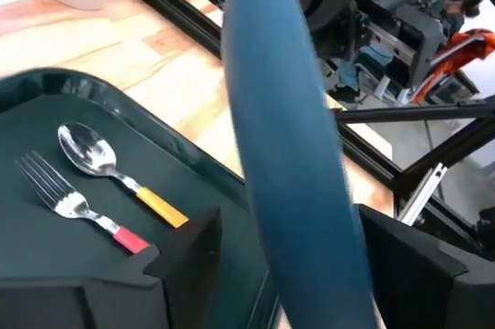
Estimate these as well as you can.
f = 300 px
The fork at (66,201) is on the left or the right of the end effector?
Left.
Lateral shift needed to align the end effector with the tray at (23,244) (metres)? Round it.
Left 0.20 meters.
Measure the sideways offset of the spoon at (88,151) from the jaws. Report lengths in metres. Round it.
Left 0.18 meters.
